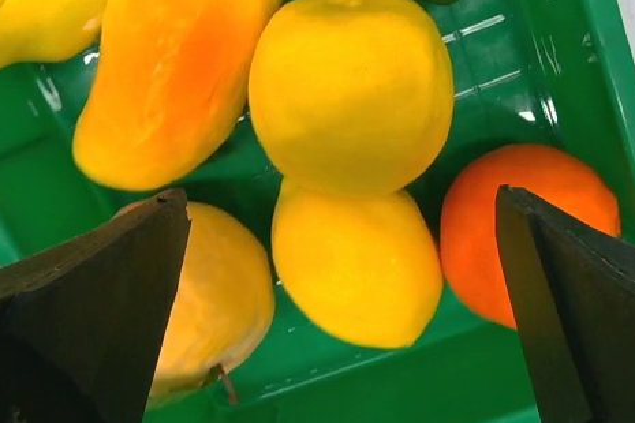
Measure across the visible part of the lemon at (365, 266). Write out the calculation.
Real span ≈ 6.8 cm
Edges: (274, 258), (441, 274)
Span in pixels = √((441 − 274)² + (274 − 258)²) = 168 px
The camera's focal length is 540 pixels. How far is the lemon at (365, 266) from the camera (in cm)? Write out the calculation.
Distance from the camera = focal length × real span ÷ span in pixels = 540 × 6.8 ÷ 168 = 21.9 cm
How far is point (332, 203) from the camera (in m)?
0.204
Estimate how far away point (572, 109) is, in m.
0.228
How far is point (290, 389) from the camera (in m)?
0.281
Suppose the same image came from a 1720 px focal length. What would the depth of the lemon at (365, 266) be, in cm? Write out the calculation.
Distance from the camera = focal length × real span ÷ span in pixels = 1720 × 6.8 ÷ 168 = 69.6 cm
